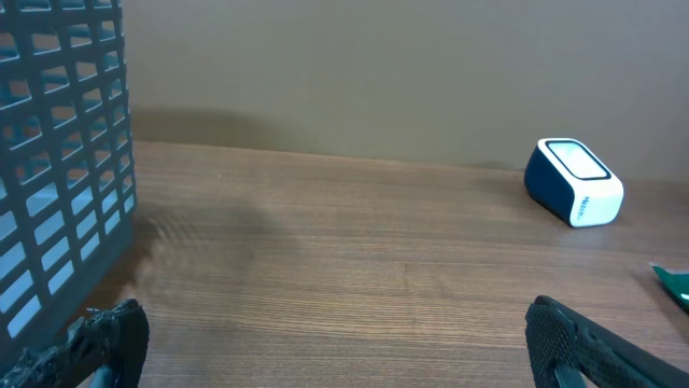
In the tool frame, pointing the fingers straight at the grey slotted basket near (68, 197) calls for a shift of 20.2 centimeters to the left and 4.0 centimeters down.
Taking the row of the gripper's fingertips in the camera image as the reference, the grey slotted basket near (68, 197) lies above it.
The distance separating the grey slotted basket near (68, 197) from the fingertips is 25.7 centimeters.
